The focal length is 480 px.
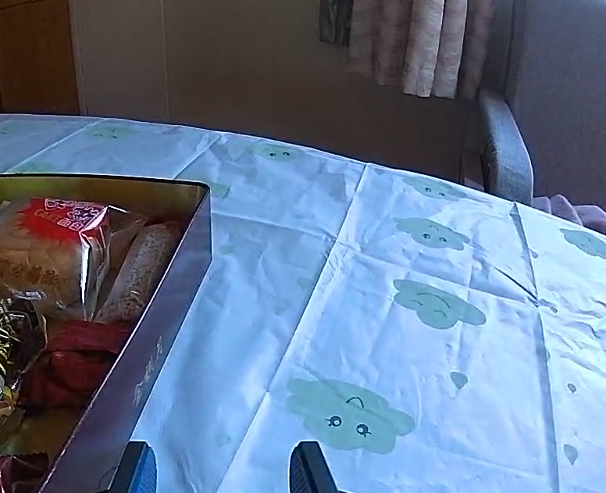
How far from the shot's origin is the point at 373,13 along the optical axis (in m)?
1.043

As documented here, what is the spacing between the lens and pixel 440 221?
1.408ft

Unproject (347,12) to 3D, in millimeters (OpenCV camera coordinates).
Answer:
(144, -656, 1228)

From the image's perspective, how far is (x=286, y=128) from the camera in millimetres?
1514

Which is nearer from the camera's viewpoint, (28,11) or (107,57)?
(28,11)

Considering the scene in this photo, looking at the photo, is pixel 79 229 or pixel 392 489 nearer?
pixel 392 489

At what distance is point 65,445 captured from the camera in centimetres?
13.3

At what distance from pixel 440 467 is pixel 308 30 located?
1348 millimetres

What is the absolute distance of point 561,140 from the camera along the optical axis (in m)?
0.969

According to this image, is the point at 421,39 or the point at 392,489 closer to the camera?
the point at 392,489

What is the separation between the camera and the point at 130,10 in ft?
4.803

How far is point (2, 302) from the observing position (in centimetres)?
22.3

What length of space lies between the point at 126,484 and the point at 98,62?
6.041ft

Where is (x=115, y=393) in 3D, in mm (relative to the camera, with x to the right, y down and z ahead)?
(-74, 57, 172)

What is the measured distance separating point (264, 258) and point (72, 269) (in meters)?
0.140

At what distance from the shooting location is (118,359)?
172 mm

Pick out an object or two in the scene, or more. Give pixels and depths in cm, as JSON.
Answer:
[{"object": "table", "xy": [466, 343], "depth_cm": 29.7}, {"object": "box", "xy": [146, 359], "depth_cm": 20.7}]

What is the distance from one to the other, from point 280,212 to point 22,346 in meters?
0.242
